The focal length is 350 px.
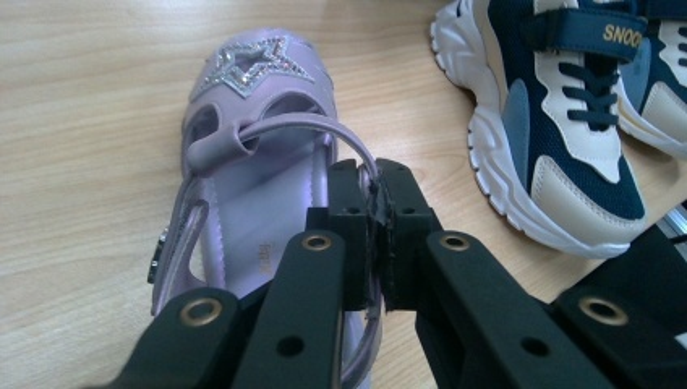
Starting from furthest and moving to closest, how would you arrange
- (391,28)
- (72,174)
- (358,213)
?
1. (391,28)
2. (72,174)
3. (358,213)

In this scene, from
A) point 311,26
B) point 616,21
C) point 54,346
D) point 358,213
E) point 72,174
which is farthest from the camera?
point 311,26

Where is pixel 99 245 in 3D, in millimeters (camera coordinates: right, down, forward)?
(-96, 21, 138)

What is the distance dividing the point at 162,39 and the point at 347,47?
119 millimetres

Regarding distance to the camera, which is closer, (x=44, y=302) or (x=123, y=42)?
(x=44, y=302)

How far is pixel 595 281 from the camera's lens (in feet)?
0.729

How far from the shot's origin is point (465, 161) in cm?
23.3

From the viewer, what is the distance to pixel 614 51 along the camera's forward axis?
0.606 ft

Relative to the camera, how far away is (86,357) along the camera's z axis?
12.0 centimetres

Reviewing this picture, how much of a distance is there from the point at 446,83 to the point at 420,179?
101 mm

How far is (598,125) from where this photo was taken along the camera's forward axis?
0.657 feet

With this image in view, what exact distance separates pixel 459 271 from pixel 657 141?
0.339 metres

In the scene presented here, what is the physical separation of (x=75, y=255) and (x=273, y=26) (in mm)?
178

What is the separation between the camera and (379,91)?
0.781 feet

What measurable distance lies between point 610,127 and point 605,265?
0.307ft

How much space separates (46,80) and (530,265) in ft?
0.896

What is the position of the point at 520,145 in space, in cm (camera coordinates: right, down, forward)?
(10.5, -2.8, 20.4)

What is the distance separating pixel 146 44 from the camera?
19.3cm

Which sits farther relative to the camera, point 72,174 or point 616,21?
point 616,21

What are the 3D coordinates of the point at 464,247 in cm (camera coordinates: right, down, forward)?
(2.6, 1.1, 7.5)

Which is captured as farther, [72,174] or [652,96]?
[652,96]

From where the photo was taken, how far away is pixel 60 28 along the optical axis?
18.0cm

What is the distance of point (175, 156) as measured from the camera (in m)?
0.167
